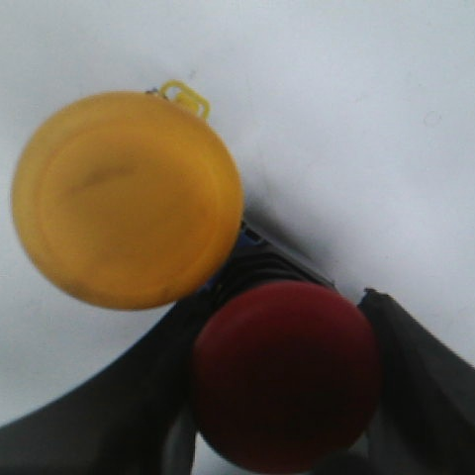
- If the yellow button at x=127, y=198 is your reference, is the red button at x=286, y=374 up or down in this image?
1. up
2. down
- 2
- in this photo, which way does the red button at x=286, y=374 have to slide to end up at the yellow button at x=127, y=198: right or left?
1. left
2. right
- 1
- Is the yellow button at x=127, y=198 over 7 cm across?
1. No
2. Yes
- 1
